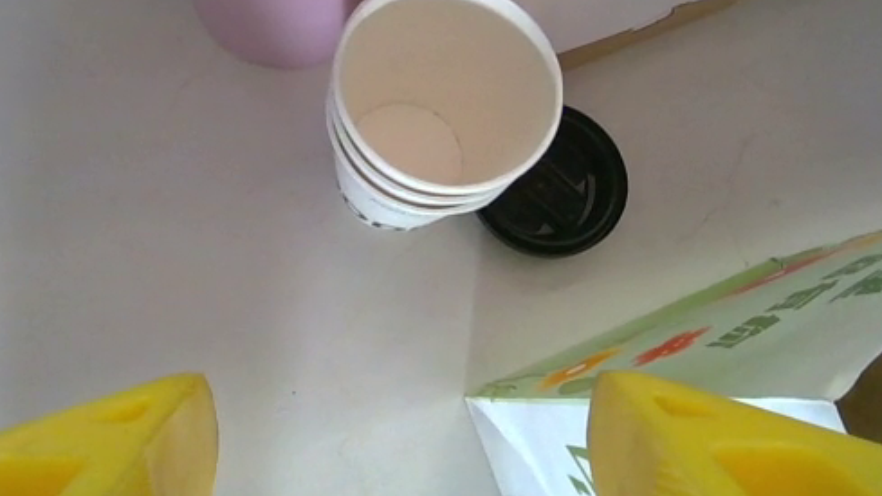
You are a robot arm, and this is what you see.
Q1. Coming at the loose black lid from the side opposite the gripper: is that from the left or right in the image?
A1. Right.

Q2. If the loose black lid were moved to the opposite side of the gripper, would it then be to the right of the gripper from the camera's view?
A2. No.

